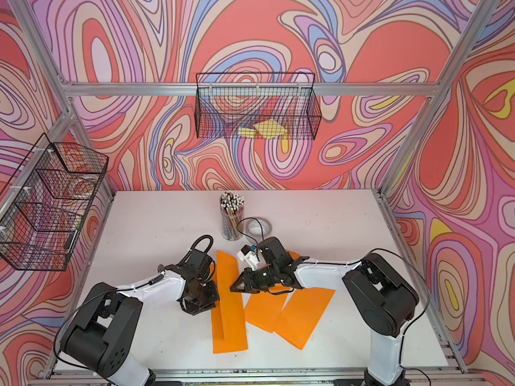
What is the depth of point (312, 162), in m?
1.170
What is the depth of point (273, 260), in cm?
79.1
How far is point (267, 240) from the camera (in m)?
0.817
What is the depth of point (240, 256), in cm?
90.2
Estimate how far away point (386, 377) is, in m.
0.622
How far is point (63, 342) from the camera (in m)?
0.462
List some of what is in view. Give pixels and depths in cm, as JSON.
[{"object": "yellow sticky notes", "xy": [268, 128], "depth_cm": 93.1}]
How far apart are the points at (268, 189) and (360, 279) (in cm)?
78.6
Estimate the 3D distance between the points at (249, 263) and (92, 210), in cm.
68.6
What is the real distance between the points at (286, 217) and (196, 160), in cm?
42.6
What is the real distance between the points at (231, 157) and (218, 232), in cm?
31.0
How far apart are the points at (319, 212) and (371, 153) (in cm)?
31.0
